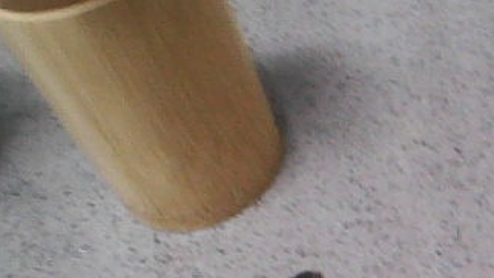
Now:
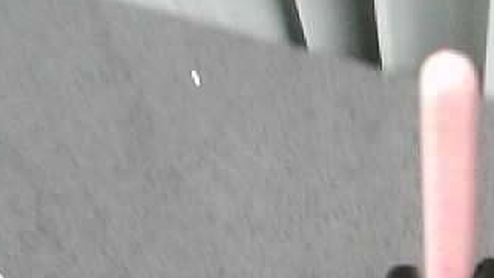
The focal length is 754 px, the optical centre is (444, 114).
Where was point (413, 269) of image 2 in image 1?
on the gripper
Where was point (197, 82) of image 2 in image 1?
out of view
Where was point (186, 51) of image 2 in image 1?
out of view
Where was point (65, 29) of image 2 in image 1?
out of view
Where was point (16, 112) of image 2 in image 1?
out of view
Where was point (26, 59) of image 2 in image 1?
out of view
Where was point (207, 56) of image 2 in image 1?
out of view
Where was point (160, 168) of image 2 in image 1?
out of view
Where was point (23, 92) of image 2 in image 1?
out of view
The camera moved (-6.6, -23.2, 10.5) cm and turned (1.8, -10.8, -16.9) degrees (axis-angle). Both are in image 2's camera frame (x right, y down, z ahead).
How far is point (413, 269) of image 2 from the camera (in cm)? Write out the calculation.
Match in image 1: it moves with the camera, so can't triangulate
Depth ≈ 11.1 cm
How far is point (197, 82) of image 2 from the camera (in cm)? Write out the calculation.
Match in image 1: out of view, so can't triangulate
Depth ≈ 56.3 cm
